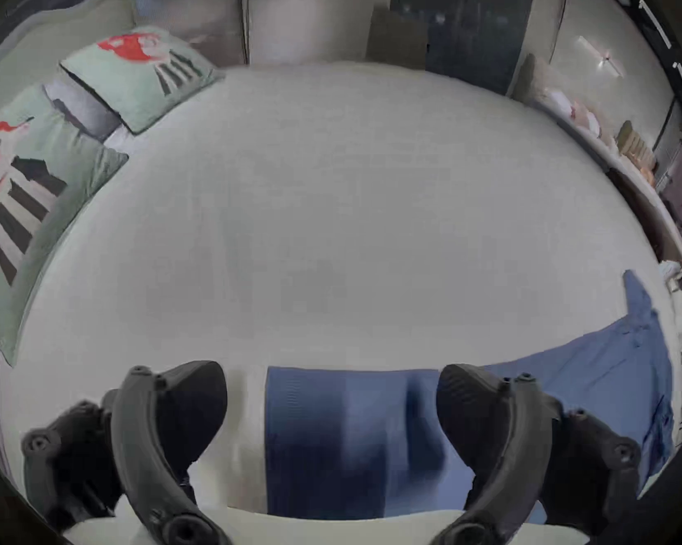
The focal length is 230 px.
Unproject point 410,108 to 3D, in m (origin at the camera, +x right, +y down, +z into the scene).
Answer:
(0.145, -0.329, 0.384)

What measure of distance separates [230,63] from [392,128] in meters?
2.00

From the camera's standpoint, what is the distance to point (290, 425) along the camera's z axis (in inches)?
4.52

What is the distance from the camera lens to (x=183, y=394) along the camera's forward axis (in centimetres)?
6.5

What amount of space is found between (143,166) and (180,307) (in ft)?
0.96

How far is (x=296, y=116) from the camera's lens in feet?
1.09

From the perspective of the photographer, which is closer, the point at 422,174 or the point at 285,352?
the point at 285,352

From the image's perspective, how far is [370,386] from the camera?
0.12 meters

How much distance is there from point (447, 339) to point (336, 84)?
59.7cm

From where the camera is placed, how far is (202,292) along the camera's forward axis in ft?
0.55

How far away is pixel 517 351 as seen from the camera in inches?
5.98

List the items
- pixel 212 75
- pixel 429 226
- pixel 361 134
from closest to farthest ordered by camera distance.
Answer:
pixel 429 226 < pixel 361 134 < pixel 212 75

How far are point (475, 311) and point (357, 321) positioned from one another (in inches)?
3.86

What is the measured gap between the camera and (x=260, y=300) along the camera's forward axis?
16.8 cm

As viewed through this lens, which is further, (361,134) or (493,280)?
(361,134)

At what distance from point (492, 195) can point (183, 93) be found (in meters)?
0.74

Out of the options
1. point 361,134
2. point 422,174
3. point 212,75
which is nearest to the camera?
point 422,174

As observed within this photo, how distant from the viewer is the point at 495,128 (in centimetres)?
39.6

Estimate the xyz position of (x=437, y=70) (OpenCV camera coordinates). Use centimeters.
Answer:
(100.7, -202.5, 163.3)

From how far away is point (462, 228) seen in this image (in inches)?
8.48

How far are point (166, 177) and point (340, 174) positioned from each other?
239mm

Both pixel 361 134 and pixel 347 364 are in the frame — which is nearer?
pixel 347 364

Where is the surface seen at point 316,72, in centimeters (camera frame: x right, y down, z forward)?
(-6.9, -59.2, 52.2)
